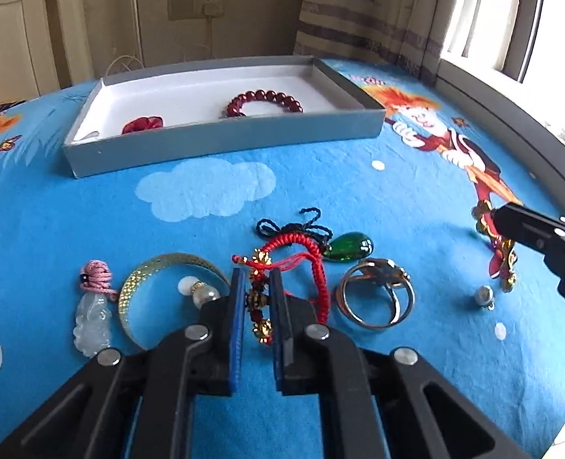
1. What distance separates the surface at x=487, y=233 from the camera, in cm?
About 19.2 cm
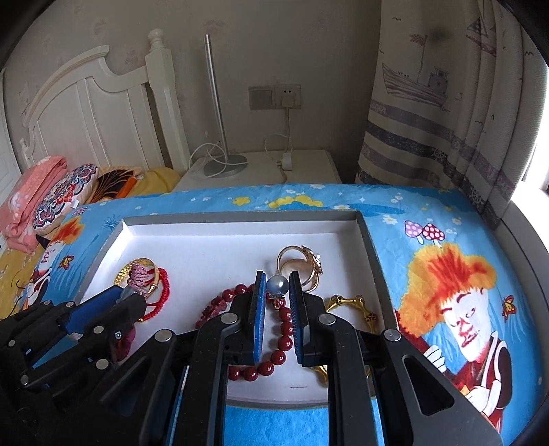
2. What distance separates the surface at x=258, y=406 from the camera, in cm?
About 9.4 cm
